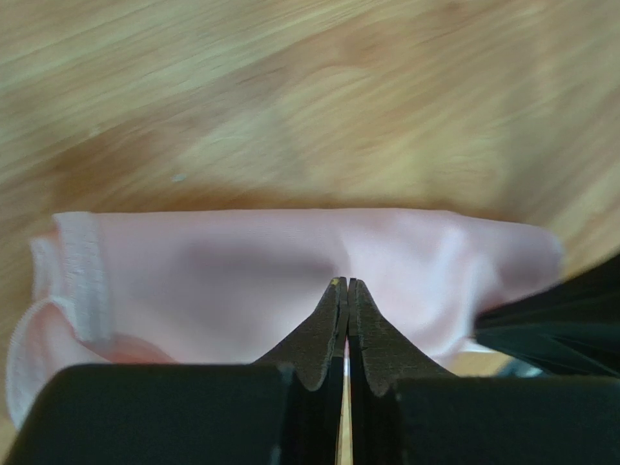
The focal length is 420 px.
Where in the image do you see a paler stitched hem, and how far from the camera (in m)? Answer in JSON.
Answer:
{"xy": [86, 281], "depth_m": 0.134}

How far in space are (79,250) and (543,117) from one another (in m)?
0.23

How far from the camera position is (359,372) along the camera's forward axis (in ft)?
0.24

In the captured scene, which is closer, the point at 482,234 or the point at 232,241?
the point at 232,241

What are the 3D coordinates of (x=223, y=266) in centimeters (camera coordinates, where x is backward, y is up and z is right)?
(-15.4, -1.2, -3.1)

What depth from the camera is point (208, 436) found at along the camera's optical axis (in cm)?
3.1

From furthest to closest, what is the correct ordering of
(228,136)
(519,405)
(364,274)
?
(364,274)
(228,136)
(519,405)

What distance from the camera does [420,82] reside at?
6.92 inches

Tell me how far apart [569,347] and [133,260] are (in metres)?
0.19

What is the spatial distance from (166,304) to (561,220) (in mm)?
262

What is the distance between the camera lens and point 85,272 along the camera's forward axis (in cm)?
13.3

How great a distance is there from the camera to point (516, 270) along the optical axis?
22.4 centimetres

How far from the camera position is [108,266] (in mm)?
137

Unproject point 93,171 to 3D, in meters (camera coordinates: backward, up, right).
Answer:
(-0.129, 0.018, -0.063)

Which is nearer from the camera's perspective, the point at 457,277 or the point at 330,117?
the point at 330,117

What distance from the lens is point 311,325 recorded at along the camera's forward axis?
0.10 meters

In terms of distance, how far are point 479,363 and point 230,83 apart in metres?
0.25

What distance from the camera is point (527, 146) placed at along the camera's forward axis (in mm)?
229
